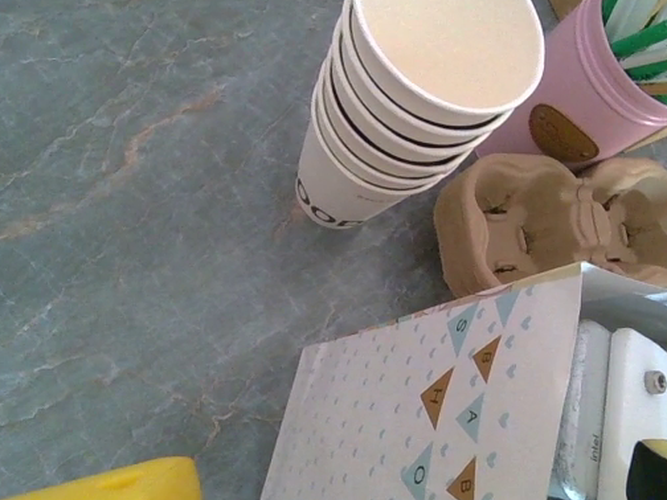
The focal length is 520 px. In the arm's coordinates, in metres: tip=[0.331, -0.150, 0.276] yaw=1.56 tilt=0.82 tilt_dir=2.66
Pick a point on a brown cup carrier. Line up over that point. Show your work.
Brown cup carrier: at (556, 221)
Where the gripper would land: (234, 429)
Offset right in the image ≈ 0.209 m
Offset up in the image ≈ 0.145 m
Image right, in the arm's axes = (cos(yaw), sin(yaw)) = (cos(1.56), sin(1.56)) = (0.011, 1.000)
Image up, in the arm's axes = (-sin(yaw), cos(yaw)) = (-1.000, 0.011)
Move = offset right · image right + offset up · image up = 0.209 · (0.011, 1.000) + 0.145 · (-1.000, 0.011) = (-0.143, 0.211) m
New position = tip + move = (0.331, -0.150) + (-0.143, 0.211) = (0.188, 0.061) m
Length of the move = √((-0.143)² + 0.211²) = 0.255 m
Lined up to begin with (within 0.02 m)? 0.255 ≥ 0.02, so no
